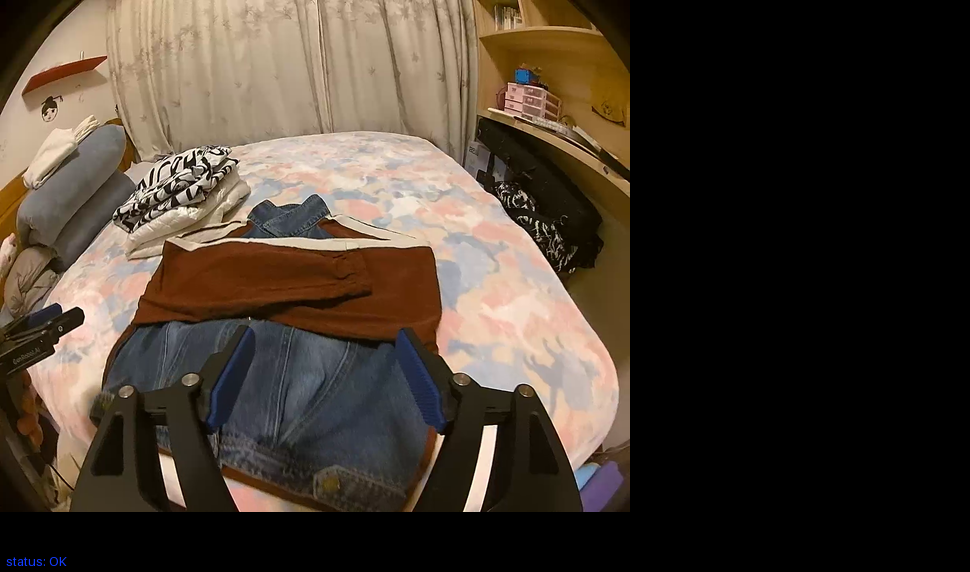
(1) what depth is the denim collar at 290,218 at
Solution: I'd estimate 59.0 cm.
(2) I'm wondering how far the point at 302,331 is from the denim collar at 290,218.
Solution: Around 32.1 cm, point to point.
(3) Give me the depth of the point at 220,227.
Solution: It's about 58.2 cm away.
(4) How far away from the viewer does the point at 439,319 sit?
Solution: Roughly 36.5 cm.
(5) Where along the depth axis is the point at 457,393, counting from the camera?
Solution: Depth: 6.6 cm.
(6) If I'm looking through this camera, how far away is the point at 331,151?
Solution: Approximately 105.2 cm.
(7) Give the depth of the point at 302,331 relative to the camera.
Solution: That's 35.5 cm.
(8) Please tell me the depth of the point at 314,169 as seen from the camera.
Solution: That's 87.8 cm.
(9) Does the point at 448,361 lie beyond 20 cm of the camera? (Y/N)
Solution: Y
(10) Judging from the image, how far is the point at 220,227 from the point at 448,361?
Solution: Somewhere around 57.5 cm.
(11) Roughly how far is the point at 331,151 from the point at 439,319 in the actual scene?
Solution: It comes to 94.3 cm.
